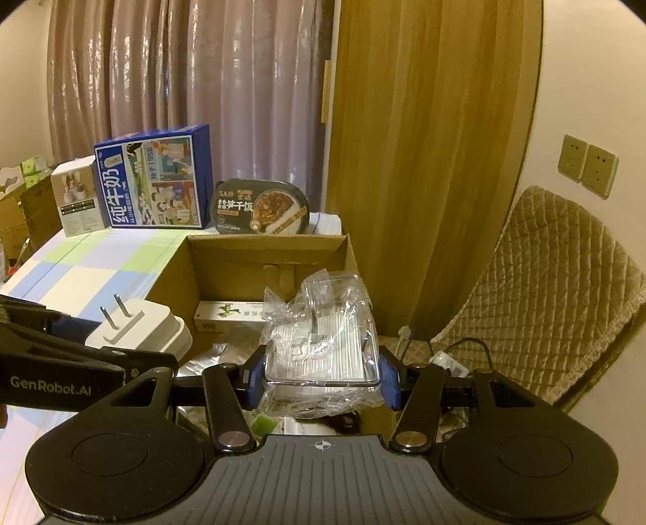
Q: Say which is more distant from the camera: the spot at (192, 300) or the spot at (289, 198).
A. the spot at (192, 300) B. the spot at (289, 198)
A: B.
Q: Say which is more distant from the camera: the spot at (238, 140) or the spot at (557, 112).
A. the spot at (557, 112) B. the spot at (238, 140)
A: B.
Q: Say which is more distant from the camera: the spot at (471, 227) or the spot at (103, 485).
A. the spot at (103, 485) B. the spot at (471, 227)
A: B.
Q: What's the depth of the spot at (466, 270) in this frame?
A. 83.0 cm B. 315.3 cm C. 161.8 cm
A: A.
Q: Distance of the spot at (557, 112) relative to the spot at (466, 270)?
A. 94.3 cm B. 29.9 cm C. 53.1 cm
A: C.
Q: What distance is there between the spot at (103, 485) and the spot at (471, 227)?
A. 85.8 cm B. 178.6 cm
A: A.
